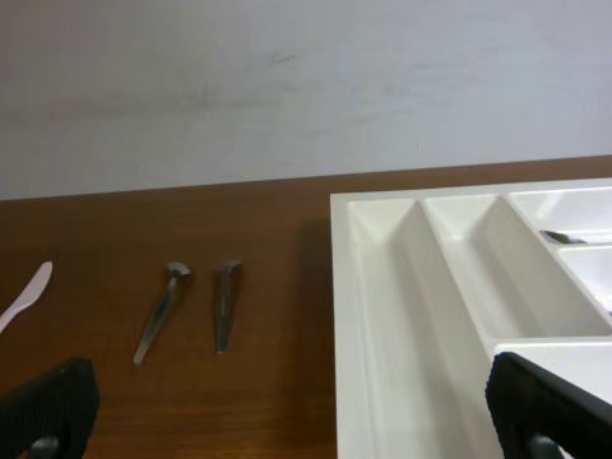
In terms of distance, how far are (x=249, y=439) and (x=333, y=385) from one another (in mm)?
67

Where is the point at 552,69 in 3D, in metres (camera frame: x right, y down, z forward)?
(0.330, -0.214, 0.557)

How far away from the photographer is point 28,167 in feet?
2.020

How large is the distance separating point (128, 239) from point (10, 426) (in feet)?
1.529

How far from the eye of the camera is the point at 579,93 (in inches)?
22.54

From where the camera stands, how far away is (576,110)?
58.3cm

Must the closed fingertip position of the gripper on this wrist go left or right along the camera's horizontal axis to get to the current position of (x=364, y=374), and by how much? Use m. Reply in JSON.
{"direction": "right", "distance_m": 0.036}

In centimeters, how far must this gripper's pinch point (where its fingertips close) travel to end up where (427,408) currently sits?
21.2

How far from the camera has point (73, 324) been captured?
0.370 meters

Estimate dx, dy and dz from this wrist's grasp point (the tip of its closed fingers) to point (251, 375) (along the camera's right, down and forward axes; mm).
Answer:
(-37, 74, 210)

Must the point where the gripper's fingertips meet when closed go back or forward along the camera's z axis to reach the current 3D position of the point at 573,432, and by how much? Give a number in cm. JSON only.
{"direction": "back", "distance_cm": 2.6}

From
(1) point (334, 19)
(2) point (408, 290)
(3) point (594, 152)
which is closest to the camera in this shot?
(2) point (408, 290)

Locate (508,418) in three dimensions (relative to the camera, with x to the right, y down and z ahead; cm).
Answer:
(4.3, 4.0, 8.8)

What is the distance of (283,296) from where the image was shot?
0.383 metres

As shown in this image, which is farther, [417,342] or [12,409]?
[417,342]

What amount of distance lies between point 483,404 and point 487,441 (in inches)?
0.85

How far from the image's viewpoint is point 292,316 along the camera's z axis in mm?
358

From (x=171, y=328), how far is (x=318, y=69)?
0.385m

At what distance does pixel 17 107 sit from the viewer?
57.6 cm

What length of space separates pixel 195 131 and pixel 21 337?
1.137 feet

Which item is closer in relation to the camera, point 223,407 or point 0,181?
point 223,407

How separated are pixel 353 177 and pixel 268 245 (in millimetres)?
207

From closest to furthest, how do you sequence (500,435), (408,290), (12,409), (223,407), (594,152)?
(12,409), (500,435), (223,407), (408,290), (594,152)

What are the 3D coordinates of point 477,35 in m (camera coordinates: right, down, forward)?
(0.222, -0.251, 0.538)

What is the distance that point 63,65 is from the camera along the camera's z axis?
0.552m

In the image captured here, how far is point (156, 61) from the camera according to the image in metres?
0.550

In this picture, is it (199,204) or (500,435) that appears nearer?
(500,435)
